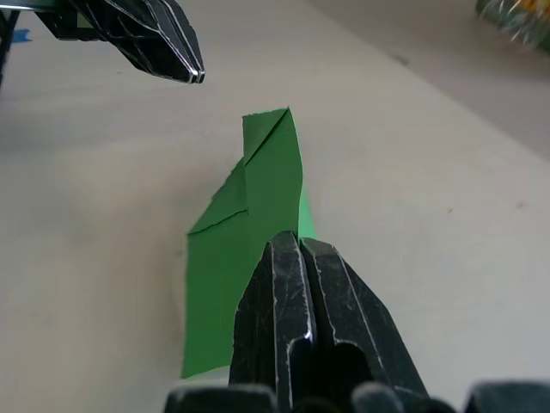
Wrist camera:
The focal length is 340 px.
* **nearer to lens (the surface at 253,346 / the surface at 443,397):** The surface at 253,346.
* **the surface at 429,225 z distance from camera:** 7 inches.
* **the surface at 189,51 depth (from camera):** 5 inches.
